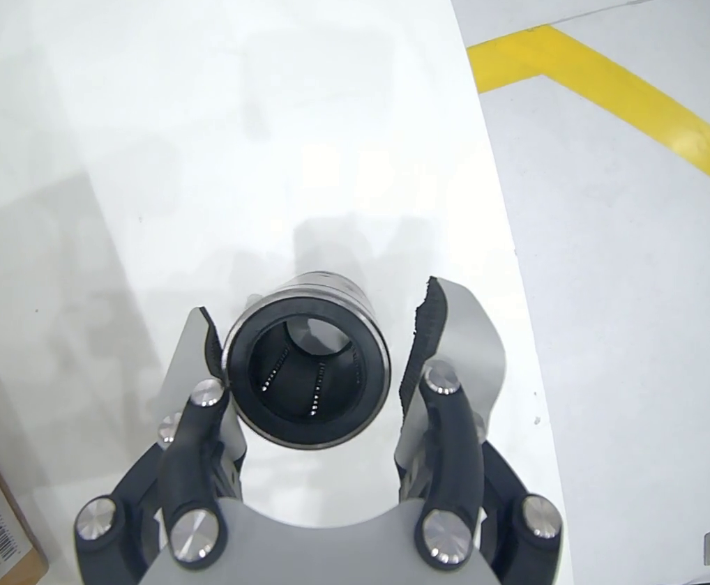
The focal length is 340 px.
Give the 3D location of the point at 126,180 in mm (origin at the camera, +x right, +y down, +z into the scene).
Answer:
(-112, -54, 154)

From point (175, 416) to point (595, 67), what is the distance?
976mm

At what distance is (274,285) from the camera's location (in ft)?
0.526

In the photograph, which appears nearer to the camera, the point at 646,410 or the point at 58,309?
the point at 58,309

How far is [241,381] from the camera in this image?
0.099 m

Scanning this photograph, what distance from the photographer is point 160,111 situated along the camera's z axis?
0.491 ft

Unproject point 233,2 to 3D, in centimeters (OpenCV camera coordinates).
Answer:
(-5.5, -13.0, 14.3)

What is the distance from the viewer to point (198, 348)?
0.098 meters

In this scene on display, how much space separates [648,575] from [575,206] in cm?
103.3

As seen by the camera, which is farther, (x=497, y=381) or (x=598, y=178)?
(x=598, y=178)

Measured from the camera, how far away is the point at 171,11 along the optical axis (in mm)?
143

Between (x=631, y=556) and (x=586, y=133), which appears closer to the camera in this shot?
(x=586, y=133)

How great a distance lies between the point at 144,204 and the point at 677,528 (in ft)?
4.427

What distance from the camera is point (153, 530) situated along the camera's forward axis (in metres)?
0.071

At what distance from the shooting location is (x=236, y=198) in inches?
6.10

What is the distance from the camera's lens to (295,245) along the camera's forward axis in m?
0.158
